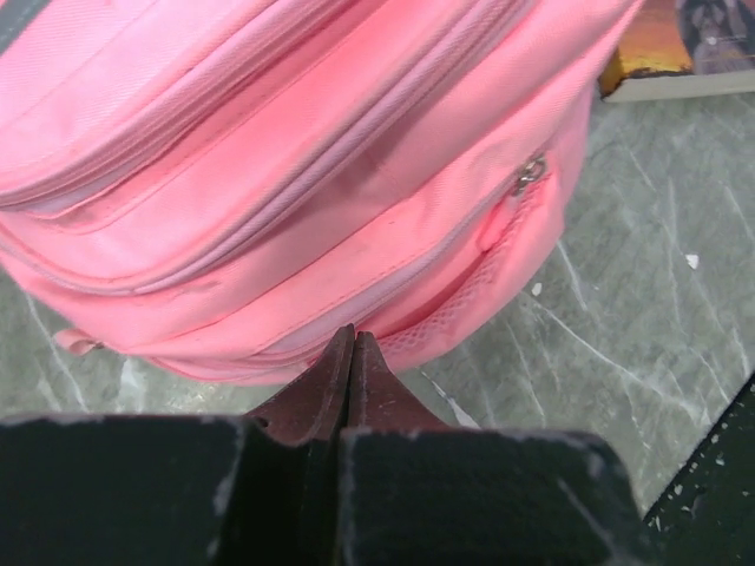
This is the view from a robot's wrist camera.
Give the lateral move that would center the gripper on the pink fabric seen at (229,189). In mm, please. Answer: left by 39
Give the straight-line distance between the book and the tool tip. In mm, please. Digits only. Answer: 291
Quick check: fingertips to the pink fabric, along the approach axis, how far? In mm, please. Digits only. Answer: 31
